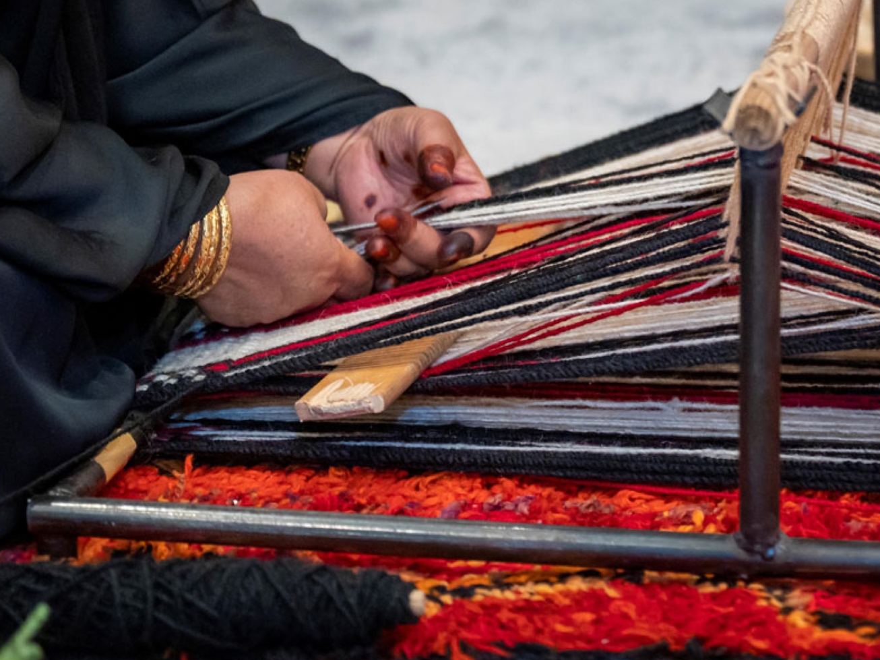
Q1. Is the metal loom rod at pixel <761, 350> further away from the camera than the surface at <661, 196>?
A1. no

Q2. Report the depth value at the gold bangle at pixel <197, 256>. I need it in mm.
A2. about 1279 mm

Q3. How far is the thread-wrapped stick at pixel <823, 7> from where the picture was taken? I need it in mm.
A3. about 1161 mm

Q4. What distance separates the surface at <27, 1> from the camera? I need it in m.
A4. about 1.296 m

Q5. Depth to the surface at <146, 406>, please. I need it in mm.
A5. about 1304 mm

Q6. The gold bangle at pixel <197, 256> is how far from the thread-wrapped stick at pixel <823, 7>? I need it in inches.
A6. about 16.6 in

